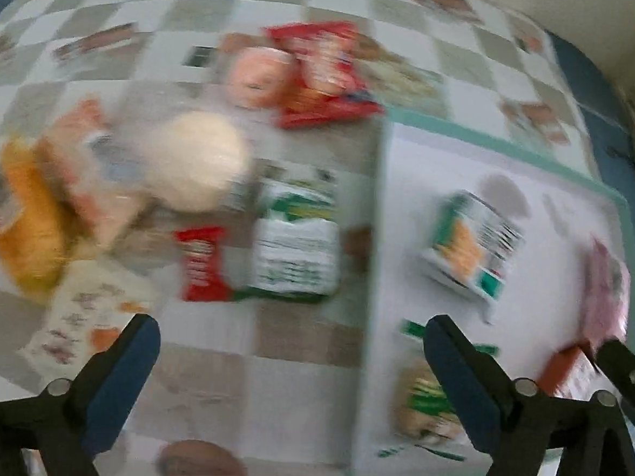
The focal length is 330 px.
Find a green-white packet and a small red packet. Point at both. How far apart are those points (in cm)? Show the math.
Green-white packet: at (297, 243), depth ≈ 17.1 cm
Small red packet: at (201, 265), depth ≈ 17.4 cm
Difference in the image plane ≈ 5.3 cm
Depth difference = 17.4 − 17.1 = 0.3 cm
Distance = √(difference in the image plane² + depth difference²) = √(5.3² + 0.3²) = 5.3 cm
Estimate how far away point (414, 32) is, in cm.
27.9
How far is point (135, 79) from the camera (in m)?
0.230
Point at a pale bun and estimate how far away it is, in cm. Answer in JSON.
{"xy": [197, 158], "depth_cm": 16.5}
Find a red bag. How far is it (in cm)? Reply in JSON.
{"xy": [323, 70], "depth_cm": 20.1}
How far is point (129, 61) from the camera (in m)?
0.236
